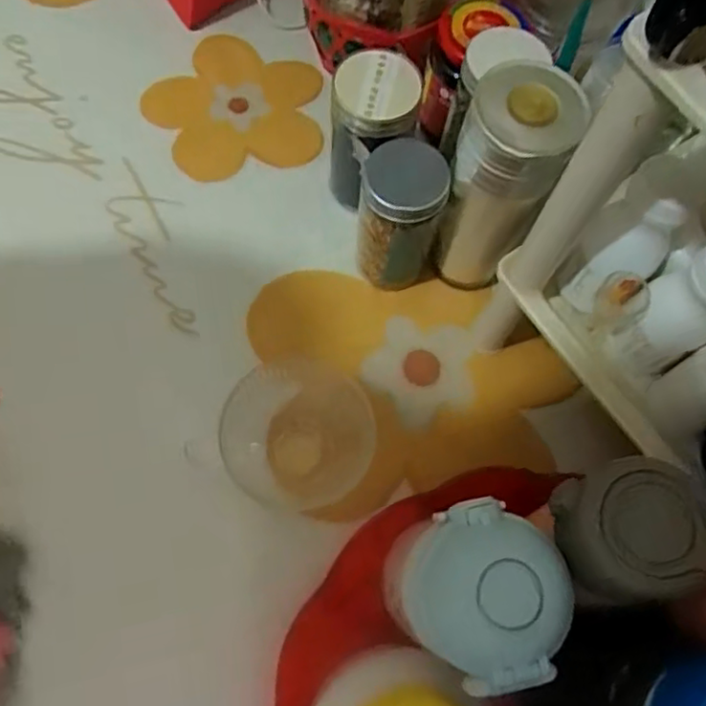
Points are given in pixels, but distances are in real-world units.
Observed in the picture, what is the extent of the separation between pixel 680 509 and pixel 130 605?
18.40 inches

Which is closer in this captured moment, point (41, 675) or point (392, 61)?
point (392, 61)

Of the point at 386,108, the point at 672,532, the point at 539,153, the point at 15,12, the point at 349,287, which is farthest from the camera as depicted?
the point at 15,12

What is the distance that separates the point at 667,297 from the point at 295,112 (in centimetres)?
36.3

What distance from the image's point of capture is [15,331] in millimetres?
538

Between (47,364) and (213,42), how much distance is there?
336 millimetres

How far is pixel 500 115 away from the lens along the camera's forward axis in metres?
0.384

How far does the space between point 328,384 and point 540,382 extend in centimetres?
16.7

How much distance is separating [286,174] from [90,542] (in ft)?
1.183

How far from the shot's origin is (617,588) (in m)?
0.292

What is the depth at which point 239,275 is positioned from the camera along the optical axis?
21.53 inches

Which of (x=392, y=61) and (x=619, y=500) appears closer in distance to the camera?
(x=619, y=500)

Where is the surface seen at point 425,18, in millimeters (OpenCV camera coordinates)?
(58, -269, 532)

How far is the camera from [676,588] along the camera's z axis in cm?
28.1

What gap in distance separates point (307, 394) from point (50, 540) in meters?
0.265

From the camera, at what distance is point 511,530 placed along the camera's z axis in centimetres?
30.1

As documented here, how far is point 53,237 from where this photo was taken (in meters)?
0.551

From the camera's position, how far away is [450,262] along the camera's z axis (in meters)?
0.524

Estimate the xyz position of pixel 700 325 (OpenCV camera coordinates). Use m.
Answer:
(0.198, -0.016, 0.376)

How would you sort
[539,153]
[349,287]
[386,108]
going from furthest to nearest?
[349,287]
[386,108]
[539,153]

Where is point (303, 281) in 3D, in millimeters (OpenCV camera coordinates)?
(-41, -59, 548)

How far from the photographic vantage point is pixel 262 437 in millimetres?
479

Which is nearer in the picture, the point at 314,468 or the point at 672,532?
the point at 672,532
